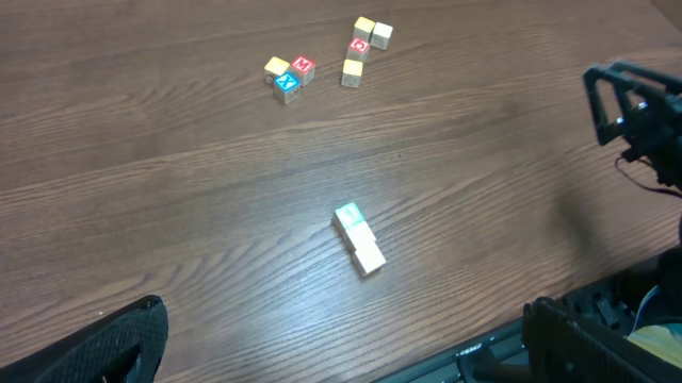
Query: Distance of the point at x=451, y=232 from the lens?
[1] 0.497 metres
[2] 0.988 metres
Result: 1
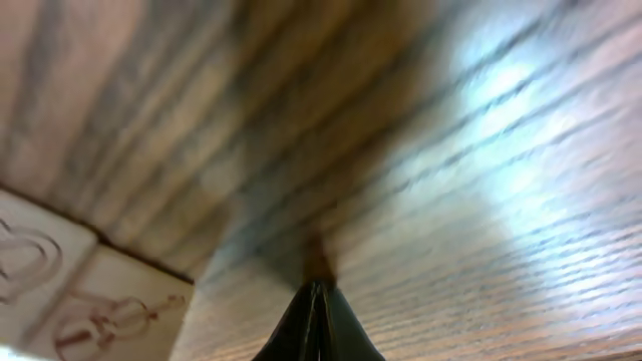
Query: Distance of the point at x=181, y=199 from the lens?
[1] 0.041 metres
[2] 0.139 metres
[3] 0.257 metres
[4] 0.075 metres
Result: 4
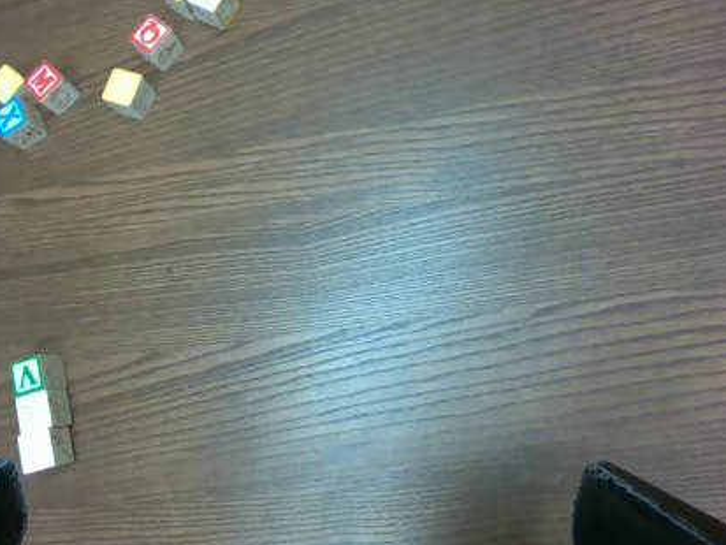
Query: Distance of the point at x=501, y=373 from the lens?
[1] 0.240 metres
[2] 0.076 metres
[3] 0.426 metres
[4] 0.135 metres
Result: 3
